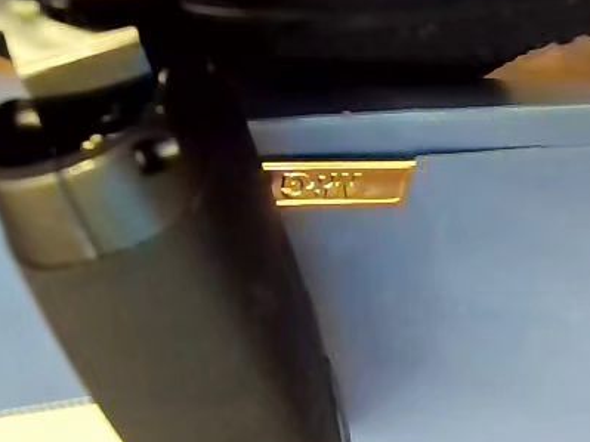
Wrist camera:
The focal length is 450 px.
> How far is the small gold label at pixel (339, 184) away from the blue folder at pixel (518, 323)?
Somewhere around 3.1 in.
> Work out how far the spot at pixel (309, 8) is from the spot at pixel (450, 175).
I'd say 1.7 in.
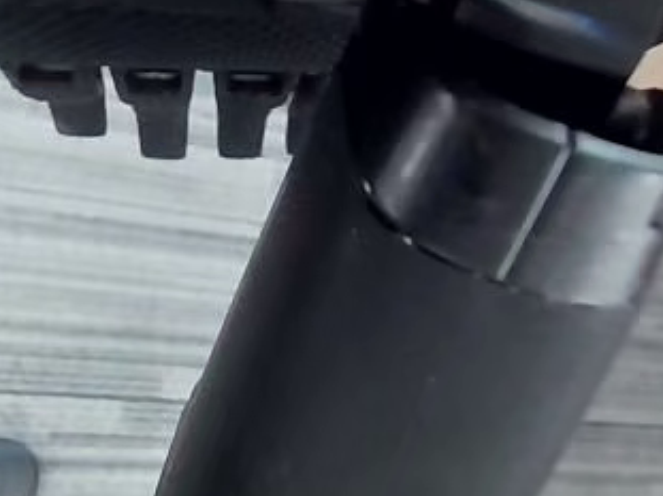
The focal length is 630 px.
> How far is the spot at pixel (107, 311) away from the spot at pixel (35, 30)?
Somewhere around 21.4 in.
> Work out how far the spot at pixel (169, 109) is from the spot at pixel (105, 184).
I'd say 20.3 in.
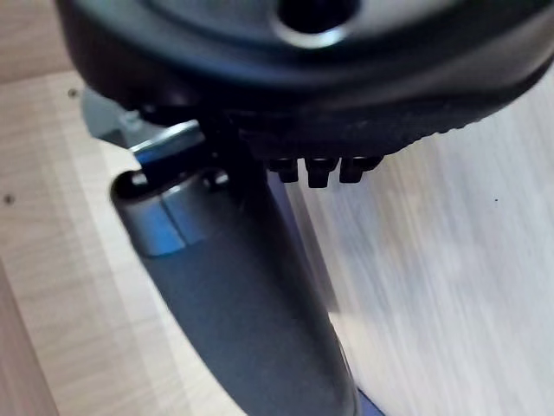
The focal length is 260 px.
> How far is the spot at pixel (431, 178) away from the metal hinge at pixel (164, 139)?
Somewhere around 7.0 in.
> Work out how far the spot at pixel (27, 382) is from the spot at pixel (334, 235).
I'd say 15.9 in.
